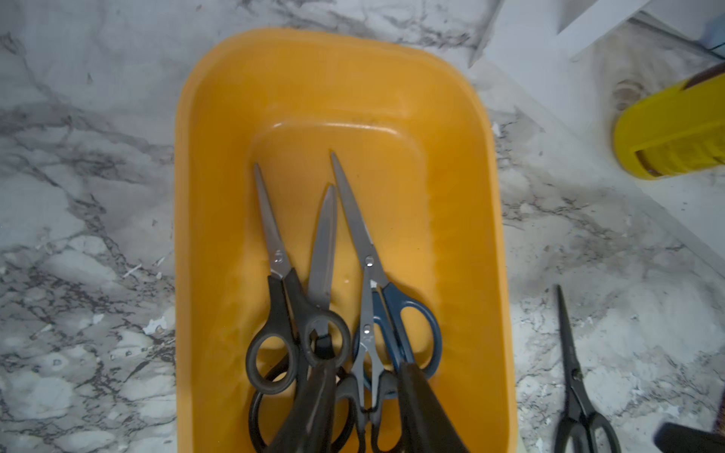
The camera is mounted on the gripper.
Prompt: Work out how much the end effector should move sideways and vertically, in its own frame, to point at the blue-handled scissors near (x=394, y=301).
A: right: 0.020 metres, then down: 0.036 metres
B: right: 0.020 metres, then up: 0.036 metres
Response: A

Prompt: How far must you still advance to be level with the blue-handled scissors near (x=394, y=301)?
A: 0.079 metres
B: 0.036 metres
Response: A

